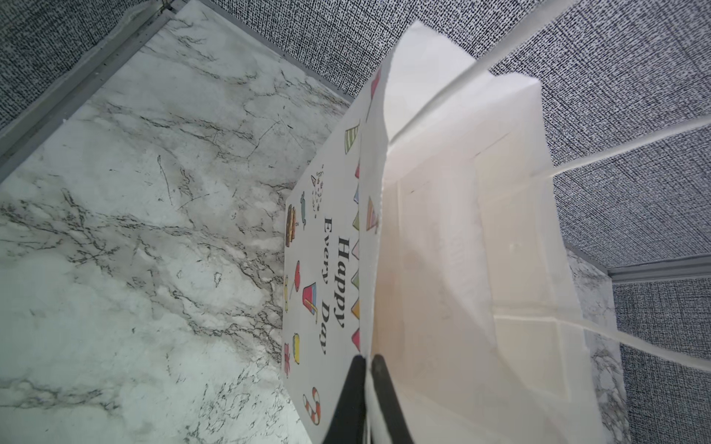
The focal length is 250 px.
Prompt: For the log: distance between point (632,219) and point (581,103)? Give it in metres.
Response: 0.352

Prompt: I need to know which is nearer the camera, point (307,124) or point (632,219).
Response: point (307,124)

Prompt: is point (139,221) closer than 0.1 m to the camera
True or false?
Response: False.

